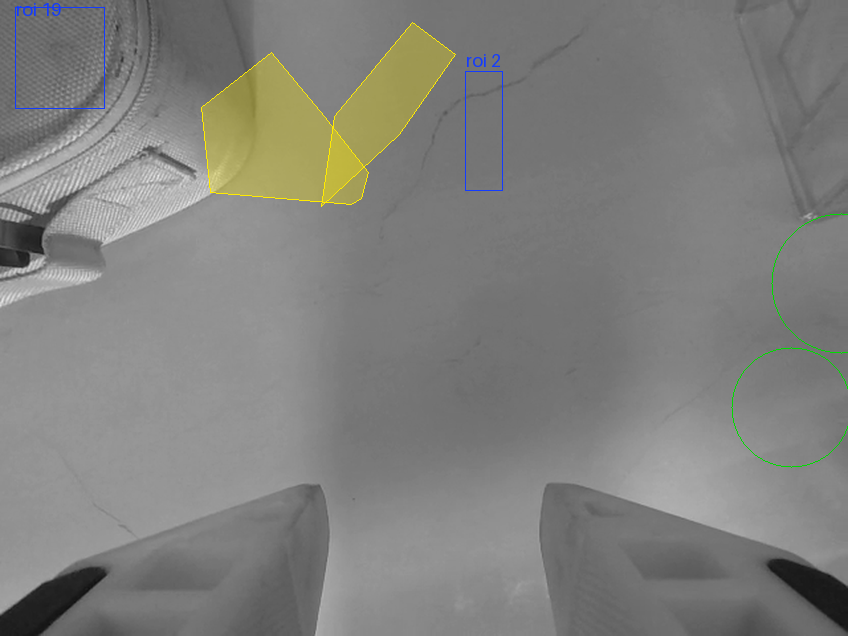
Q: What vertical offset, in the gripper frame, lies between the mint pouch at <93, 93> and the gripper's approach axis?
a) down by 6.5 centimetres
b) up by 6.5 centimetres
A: b
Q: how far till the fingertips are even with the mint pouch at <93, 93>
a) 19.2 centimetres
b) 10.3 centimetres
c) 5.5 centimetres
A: b
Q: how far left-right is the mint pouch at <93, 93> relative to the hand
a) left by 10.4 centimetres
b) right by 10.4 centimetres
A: a
